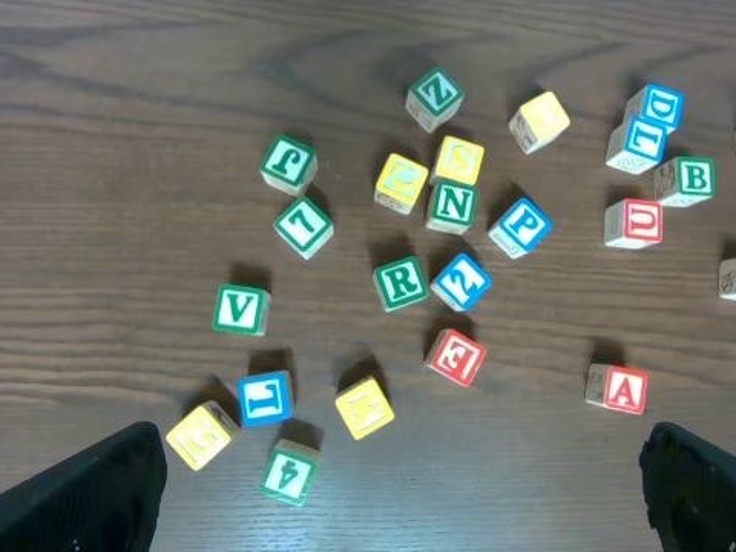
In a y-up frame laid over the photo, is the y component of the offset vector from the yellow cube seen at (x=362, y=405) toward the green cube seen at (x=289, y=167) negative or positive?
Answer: positive
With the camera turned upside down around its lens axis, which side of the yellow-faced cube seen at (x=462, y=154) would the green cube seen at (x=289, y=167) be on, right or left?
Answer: right
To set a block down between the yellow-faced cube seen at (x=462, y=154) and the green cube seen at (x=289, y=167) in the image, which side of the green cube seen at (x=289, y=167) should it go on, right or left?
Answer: right
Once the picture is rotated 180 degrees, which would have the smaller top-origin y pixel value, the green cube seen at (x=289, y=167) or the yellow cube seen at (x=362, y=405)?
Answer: the yellow cube
